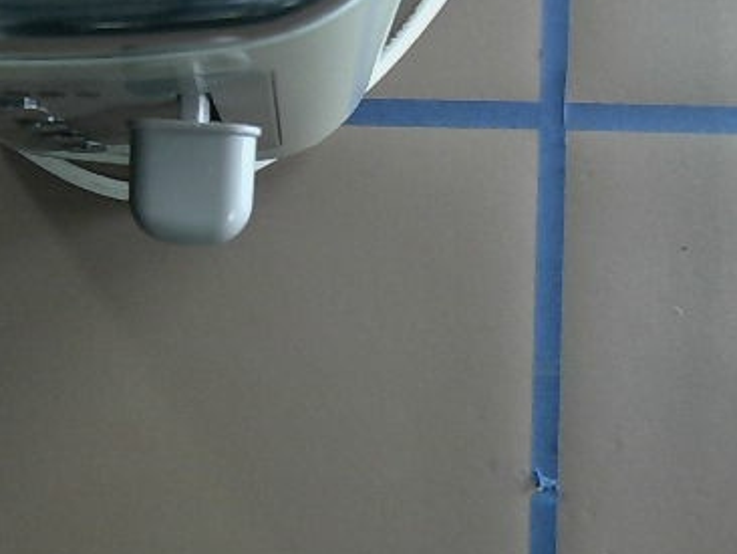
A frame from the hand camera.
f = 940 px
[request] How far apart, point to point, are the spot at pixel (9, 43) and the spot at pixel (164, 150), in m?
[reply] roughly 0.047 m
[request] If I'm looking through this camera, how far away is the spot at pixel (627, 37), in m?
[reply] roughly 0.351 m
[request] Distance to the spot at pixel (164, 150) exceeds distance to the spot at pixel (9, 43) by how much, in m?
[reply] roughly 0.042 m
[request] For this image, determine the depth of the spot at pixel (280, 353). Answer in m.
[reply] roughly 0.339 m
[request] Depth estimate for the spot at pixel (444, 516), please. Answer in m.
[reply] roughly 0.343 m
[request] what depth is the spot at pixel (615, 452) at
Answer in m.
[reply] roughly 0.348 m
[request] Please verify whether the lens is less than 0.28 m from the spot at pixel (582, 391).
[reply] no
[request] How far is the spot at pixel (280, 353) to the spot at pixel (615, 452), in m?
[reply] roughly 0.128 m
